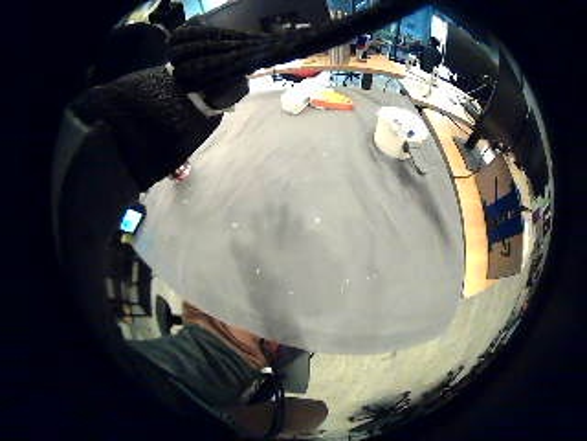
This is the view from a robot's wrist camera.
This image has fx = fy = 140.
[INFO] larger camera distance the point at column 199, row 210 or the point at column 305, row 261: point at column 199, row 210
[INFO] estimated depth of the point at column 237, row 149 (meters): 0.375
[INFO] estimated depth of the point at column 347, row 206 (meters): 0.277
